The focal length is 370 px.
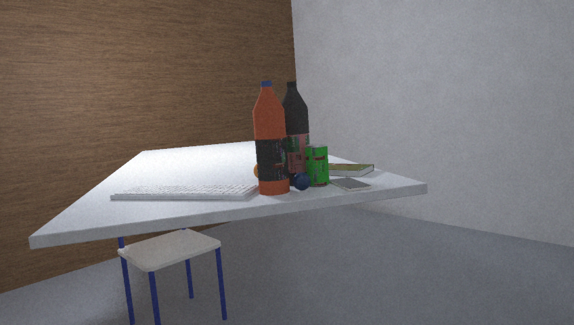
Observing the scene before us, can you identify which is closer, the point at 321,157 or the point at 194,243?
the point at 321,157

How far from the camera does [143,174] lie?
5.169ft

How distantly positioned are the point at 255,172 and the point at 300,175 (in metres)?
0.256

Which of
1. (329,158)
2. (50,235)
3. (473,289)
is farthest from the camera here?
(473,289)

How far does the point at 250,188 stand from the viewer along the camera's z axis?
1058mm

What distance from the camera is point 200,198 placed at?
40.45 inches

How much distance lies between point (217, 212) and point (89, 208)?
15.71 inches

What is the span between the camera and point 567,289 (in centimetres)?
217.9

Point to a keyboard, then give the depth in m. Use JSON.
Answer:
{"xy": [187, 192], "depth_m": 1.060}

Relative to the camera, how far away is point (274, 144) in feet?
3.286

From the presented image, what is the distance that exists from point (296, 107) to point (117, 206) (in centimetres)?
57.4

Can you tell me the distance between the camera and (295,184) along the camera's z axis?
3.409 feet

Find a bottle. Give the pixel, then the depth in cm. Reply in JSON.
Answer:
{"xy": [296, 130], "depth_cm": 109.6}

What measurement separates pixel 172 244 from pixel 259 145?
1.307m

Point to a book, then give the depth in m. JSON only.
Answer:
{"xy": [349, 169], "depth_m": 1.214}

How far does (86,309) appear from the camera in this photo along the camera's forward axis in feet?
7.720

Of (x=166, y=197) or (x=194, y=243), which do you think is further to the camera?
(x=194, y=243)

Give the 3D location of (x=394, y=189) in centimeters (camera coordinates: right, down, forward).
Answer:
(29.4, 7.3, 101.2)

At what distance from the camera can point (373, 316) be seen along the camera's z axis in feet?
6.710

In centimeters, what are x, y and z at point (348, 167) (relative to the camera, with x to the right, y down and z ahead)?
(20.7, 1.7, 125.4)
